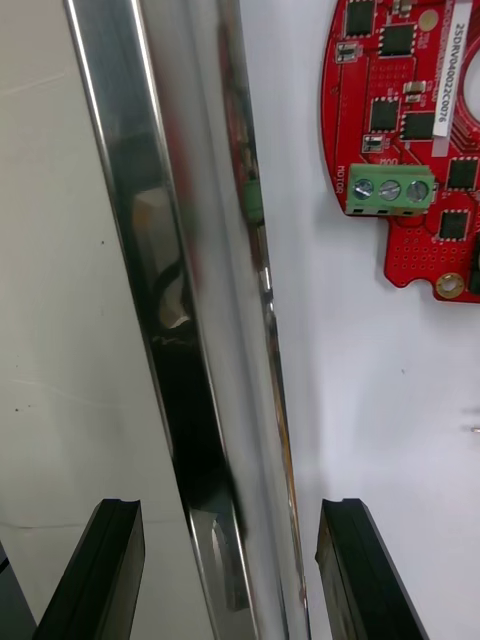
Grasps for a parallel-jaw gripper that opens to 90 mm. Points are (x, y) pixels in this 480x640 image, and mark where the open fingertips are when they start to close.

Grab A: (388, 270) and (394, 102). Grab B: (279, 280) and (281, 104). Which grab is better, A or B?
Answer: A

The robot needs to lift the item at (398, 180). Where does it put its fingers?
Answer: [[367, 264], [386, 111]]

